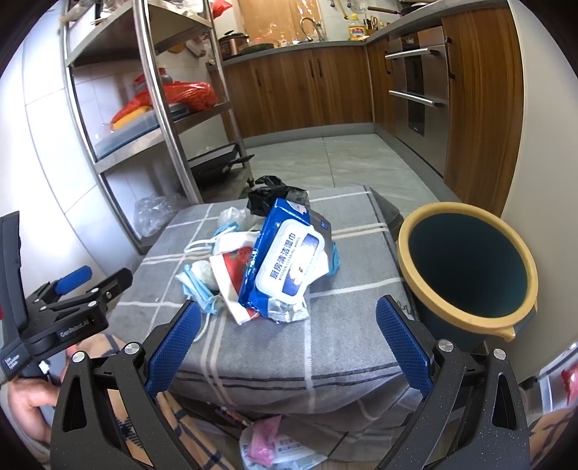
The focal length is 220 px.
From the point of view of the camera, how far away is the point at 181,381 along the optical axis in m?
0.242

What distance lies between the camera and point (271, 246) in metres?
0.266

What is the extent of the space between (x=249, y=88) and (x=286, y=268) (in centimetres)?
168.3

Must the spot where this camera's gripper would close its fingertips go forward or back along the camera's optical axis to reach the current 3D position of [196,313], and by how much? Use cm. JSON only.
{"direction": "back", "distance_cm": 2.4}

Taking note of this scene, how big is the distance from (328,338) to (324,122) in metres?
1.698

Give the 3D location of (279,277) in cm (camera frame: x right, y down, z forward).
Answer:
(-1.3, 4.6, 26.2)

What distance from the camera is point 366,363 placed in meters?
0.203

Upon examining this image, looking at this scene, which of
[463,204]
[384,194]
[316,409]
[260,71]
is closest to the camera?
[316,409]

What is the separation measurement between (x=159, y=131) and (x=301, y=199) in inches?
15.73

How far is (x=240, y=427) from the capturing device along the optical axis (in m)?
0.310

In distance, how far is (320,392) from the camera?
8.21 inches

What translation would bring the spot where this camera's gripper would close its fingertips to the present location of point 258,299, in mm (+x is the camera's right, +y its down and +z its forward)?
(-36, 33, 115)

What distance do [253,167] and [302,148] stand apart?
401 mm

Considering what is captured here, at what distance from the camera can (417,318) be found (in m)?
0.230

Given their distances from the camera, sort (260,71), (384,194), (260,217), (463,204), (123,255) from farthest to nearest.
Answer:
1. (260,71)
2. (384,194)
3. (123,255)
4. (260,217)
5. (463,204)

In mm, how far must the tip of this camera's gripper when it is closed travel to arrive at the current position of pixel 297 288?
141

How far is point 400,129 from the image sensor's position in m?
1.038

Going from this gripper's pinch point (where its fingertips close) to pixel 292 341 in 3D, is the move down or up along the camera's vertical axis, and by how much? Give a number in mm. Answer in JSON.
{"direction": "down", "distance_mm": 85}

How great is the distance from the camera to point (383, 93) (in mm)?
1129

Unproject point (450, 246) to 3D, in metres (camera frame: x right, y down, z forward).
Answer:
(0.321, 0.015, 0.359)

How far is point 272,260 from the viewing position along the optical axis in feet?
0.863

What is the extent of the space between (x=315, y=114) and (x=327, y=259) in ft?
5.228

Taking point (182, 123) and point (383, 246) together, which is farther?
point (182, 123)

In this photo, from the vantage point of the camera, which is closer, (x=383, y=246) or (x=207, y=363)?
(x=207, y=363)

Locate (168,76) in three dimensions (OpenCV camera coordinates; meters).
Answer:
(-0.524, -0.704, 0.662)

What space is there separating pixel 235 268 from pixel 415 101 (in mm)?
949

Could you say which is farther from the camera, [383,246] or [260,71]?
[260,71]
